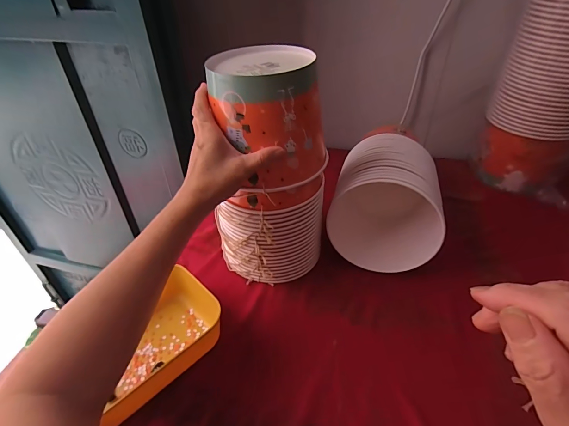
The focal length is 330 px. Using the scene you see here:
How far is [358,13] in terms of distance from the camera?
0.72 meters

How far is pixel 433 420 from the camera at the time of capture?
1.200ft

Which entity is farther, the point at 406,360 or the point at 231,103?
the point at 406,360

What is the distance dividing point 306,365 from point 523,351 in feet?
1.01

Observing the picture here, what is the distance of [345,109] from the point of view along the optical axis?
2.680 ft

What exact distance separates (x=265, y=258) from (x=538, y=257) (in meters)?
0.45

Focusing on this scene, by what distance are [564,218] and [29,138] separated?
1.15 meters

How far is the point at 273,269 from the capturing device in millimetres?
487

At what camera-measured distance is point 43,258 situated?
43.96 inches

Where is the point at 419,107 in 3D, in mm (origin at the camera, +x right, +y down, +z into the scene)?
(321, -249, 778)

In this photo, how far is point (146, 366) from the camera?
0.42m

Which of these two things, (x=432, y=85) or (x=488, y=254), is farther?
(x=432, y=85)

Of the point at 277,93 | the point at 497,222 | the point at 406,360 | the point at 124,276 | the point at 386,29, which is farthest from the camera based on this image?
the point at 386,29

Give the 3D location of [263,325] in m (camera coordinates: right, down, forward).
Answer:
(-0.029, 0.160, 0.466)

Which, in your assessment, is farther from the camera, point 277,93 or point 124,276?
point 277,93

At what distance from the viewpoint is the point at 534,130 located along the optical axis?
60.5 centimetres

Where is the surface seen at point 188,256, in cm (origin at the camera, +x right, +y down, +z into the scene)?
(-16.7, 7.5, 56.9)

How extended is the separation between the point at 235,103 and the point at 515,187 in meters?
0.62

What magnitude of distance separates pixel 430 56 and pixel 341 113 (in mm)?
226

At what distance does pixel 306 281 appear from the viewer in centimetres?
52.0

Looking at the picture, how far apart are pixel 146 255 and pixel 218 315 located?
0.14 m

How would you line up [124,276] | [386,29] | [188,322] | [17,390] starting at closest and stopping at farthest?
1. [17,390]
2. [124,276]
3. [188,322]
4. [386,29]

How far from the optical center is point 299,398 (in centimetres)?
39.2
